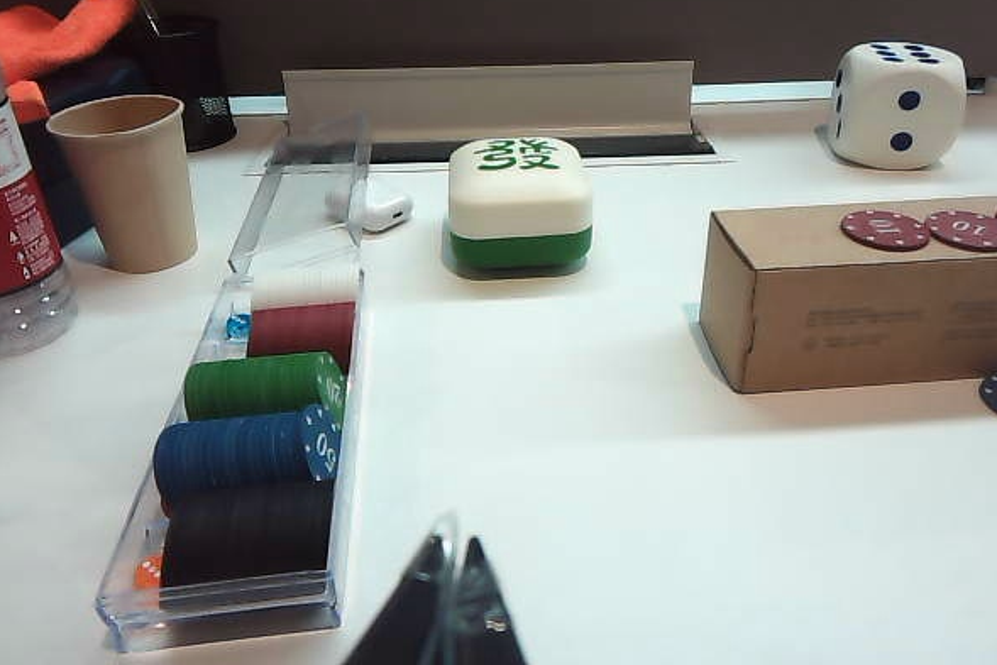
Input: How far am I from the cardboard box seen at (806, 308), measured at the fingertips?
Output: roughly 289 millimeters
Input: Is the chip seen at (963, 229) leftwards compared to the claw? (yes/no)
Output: no
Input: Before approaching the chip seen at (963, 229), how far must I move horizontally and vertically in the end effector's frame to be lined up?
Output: right: 213 millimeters; down: 84 millimeters
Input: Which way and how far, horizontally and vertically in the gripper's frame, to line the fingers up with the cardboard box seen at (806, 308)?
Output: right: 134 millimeters; down: 109 millimeters
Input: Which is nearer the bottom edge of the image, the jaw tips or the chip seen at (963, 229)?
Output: the jaw tips
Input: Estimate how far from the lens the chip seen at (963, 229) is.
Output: roughly 363 millimeters
